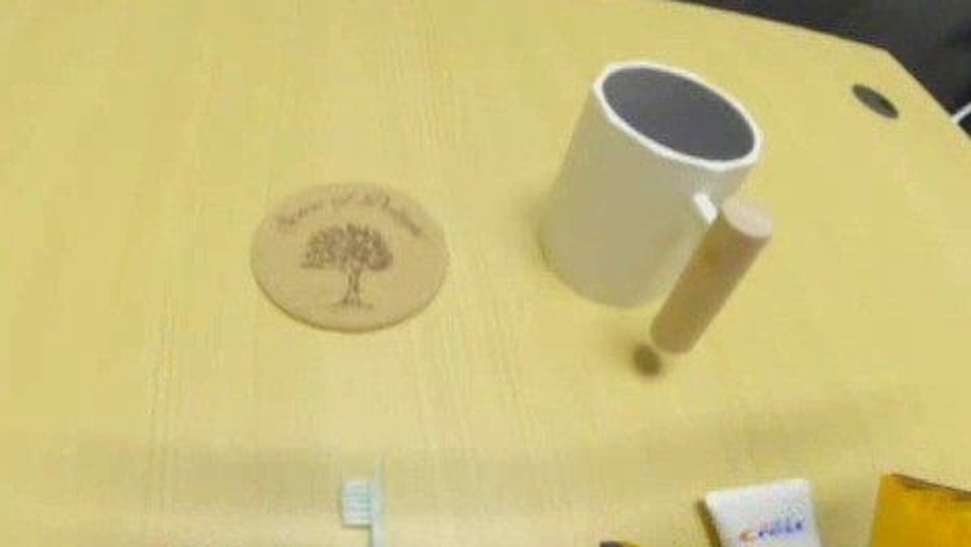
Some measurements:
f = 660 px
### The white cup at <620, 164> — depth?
27.0 centimeters

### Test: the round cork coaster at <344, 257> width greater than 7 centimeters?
Yes

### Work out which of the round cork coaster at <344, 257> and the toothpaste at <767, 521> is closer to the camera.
The toothpaste

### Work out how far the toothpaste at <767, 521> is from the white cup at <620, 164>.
18.2 centimeters

